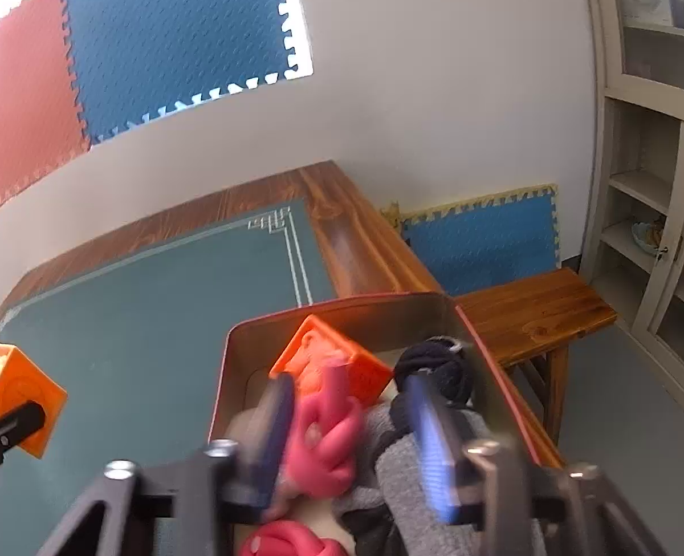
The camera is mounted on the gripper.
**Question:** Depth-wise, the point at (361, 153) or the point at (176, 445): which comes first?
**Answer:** the point at (176, 445)

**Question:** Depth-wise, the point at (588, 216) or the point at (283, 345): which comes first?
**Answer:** the point at (283, 345)

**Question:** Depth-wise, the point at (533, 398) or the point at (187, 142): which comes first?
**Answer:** the point at (187, 142)

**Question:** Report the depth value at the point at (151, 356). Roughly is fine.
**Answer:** 14 inches

